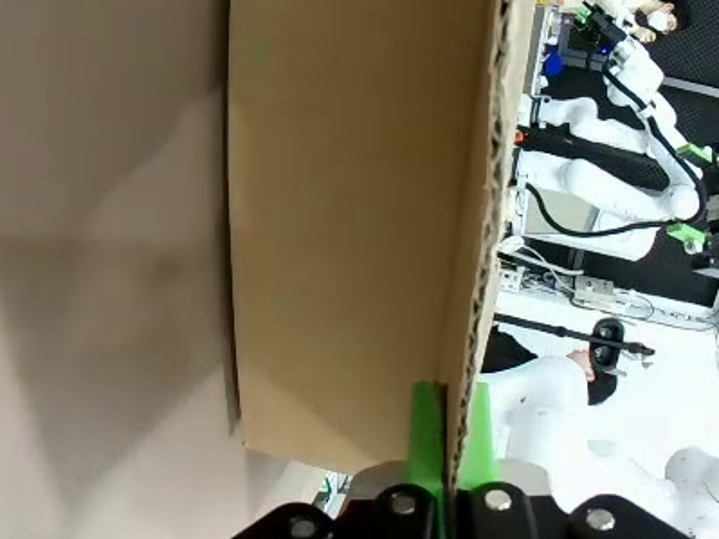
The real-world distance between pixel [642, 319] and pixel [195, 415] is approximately 5.285 m.
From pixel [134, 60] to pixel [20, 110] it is 0.049 m.
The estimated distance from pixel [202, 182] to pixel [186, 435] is 0.112 m.
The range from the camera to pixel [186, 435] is 0.279 m.
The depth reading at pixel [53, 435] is 0.189 m.
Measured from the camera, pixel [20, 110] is 0.151 m away.
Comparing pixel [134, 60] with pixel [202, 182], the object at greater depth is pixel [202, 182].
